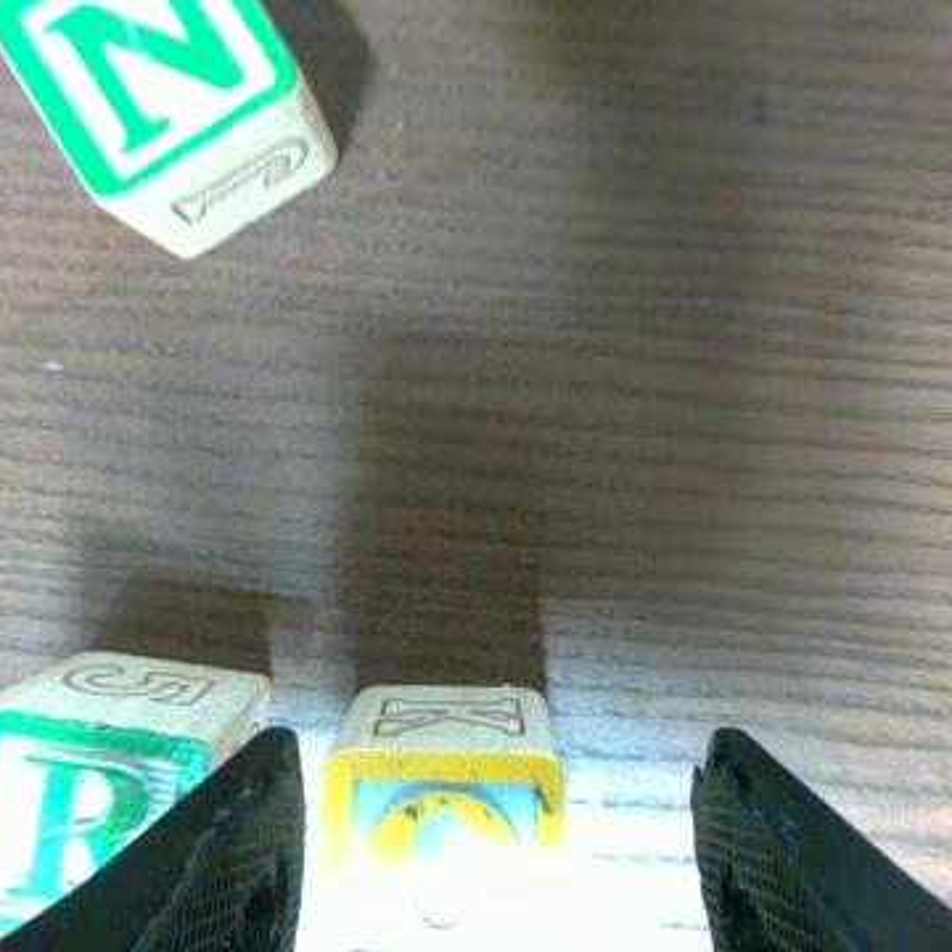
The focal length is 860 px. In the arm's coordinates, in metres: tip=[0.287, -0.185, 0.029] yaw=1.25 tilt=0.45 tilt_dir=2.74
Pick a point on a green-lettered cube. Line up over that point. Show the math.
Green-lettered cube: at (101, 739)
Spot straight below the gripper: (481, 755)
Gap right in the picture ≈ -0.047 m
Gap up in the picture ≈ 0.001 m
Picture right, in the arm's axes = (cos(yaw), sin(yaw)) = (cos(1.25), sin(1.25)) = (0.315, 0.949)
Picture up, in the arm's axes = (-sin(yaw), cos(yaw)) = (-0.949, 0.315)
Move = gap right * picture right + gap up * picture up = -0.047 * (0.315, 0.949) + 0.001 * (-0.949, 0.315) = (-0.016, -0.044) m
Goal = tip + move = (0.287, -0.185) + (-0.016, -0.044) = (0.271, -0.229) m
Distance to move = sqrt((-0.016)^2 + (-0.044)^2) = 0.047 m
Lined up before the move (within 0.02 m)? 0.047 >= 0.02, so no
